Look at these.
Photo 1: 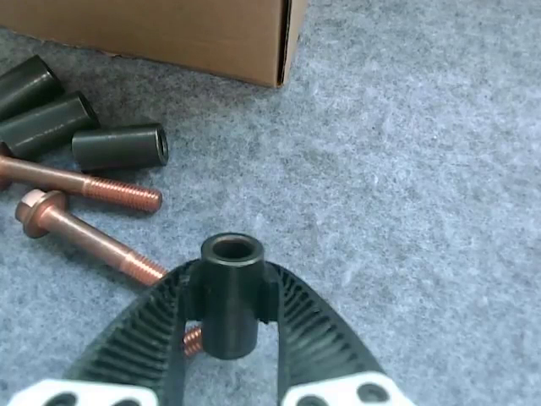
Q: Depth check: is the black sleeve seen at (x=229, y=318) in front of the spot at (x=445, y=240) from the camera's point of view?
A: yes
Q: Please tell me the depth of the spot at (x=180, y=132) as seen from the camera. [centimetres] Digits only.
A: 17
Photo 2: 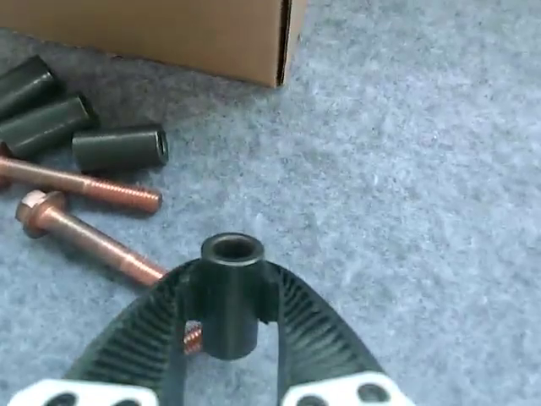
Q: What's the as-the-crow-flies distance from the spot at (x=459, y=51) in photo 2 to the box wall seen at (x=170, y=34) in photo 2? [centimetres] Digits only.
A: 13
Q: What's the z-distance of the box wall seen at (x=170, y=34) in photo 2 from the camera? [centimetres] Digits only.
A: 16
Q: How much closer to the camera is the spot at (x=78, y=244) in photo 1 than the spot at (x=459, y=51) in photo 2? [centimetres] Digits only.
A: 3
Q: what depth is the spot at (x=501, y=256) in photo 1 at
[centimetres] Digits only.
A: 15
